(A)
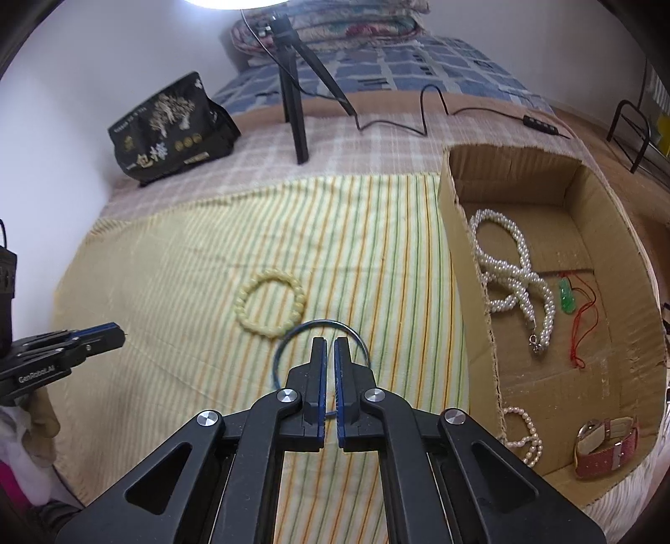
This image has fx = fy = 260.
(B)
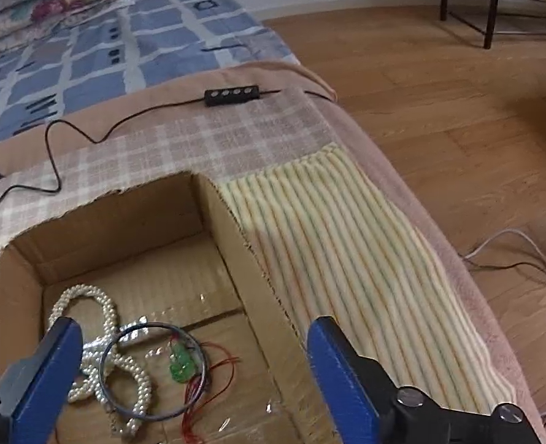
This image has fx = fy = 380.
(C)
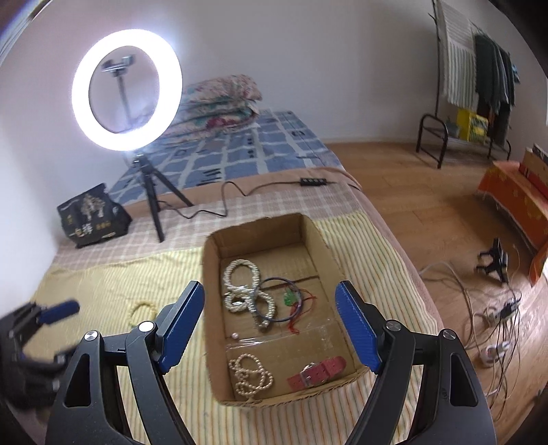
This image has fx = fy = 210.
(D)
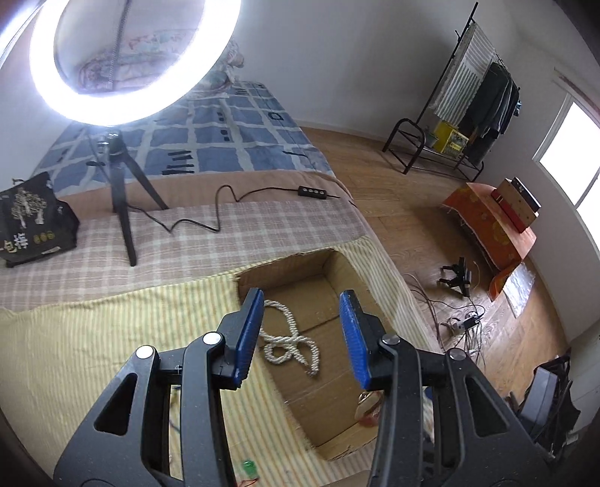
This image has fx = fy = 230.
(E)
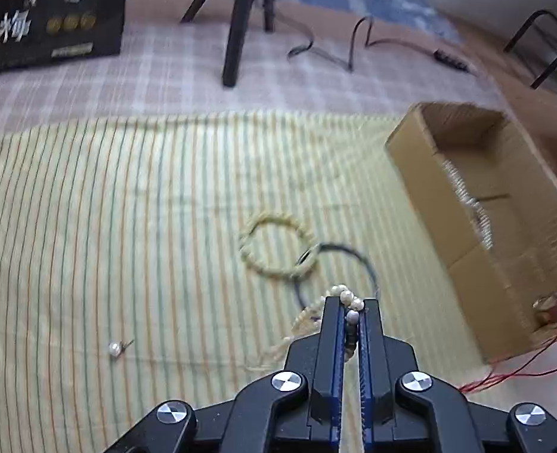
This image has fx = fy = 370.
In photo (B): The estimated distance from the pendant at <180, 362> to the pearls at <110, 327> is 6 cm.
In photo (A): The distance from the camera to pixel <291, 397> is 8 cm.
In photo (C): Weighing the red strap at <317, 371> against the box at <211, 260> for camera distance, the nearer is the red strap.
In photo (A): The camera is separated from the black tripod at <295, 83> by 25 cm.
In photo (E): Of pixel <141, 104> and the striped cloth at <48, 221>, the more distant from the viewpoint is pixel <141, 104>.
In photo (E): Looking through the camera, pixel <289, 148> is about 34 cm away.
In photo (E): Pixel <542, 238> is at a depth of 35 cm.
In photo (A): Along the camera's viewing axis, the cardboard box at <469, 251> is 13 cm out.
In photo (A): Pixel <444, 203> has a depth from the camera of 18 cm.
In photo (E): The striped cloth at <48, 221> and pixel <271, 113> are 23 cm apart.
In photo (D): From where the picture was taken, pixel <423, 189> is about 159 cm away.
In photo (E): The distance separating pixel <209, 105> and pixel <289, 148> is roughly 9 cm.
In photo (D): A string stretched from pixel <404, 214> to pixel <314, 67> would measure 115 cm.
